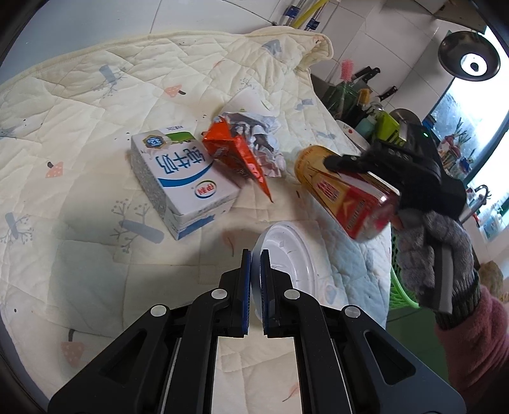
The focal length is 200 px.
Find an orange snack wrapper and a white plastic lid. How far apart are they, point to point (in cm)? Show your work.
Orange snack wrapper: at (226, 148), depth: about 15.2 cm
White plastic lid: at (289, 253), depth: about 16.6 cm
Gap in the image plane: about 10.1 cm
Depth gap = 16.6 - 15.2 = 1.4 cm
Distance = sqrt(gap in the image plane^2 + depth gap^2) = sqrt(10.1^2 + 1.4^2) = 10.2 cm
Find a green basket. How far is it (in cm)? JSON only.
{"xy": [400, 298], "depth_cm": 31.3}
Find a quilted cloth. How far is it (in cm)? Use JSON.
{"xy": [115, 96], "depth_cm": 17.7}
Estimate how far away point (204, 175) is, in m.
0.163
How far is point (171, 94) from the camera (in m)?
0.243
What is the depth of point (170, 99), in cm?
24.2
